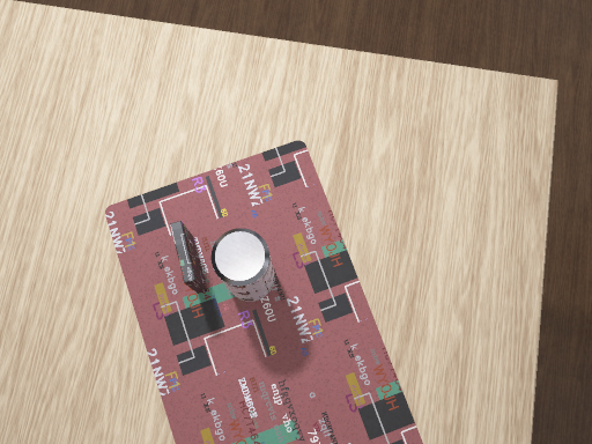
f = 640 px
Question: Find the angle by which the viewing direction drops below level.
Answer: 77 degrees

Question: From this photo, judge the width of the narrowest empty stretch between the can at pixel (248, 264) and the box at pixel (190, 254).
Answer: 1 inch

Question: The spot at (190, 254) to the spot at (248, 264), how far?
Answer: 3 inches

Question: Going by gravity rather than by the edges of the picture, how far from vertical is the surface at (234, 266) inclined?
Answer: 90 degrees

